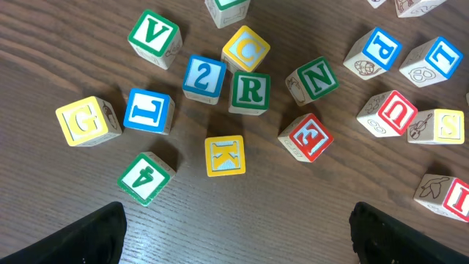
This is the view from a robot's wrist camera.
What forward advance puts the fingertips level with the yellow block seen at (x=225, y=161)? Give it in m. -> 0.085 m
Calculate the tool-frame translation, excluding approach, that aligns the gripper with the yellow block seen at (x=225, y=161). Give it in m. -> left by 0.008 m and down by 0.030 m
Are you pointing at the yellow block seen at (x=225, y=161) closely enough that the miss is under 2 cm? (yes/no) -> no
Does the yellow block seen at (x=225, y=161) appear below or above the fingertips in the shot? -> above
